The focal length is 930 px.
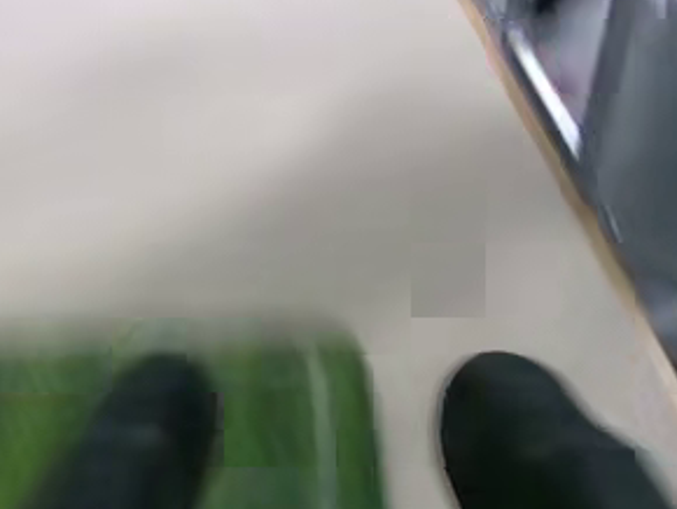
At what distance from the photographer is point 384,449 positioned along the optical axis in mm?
215

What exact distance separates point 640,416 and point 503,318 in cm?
4.7

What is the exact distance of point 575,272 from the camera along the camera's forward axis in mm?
276

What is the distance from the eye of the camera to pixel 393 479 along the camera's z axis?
0.21 meters

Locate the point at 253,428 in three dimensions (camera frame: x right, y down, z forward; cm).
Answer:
(-2.1, 4.2, 22.0)

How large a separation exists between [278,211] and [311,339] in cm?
7.1

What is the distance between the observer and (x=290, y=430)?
0.720ft

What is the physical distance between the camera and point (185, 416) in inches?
4.01

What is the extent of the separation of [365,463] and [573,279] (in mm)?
97

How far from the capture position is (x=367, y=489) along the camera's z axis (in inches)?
8.00

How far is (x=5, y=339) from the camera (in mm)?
253

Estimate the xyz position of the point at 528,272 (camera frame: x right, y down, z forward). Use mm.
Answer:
(55, 6, 276)

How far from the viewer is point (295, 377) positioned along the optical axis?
0.774 ft

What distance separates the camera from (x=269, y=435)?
0.715ft

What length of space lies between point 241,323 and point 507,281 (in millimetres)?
78

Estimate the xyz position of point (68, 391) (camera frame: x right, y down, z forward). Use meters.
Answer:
(-0.070, 0.036, 0.234)
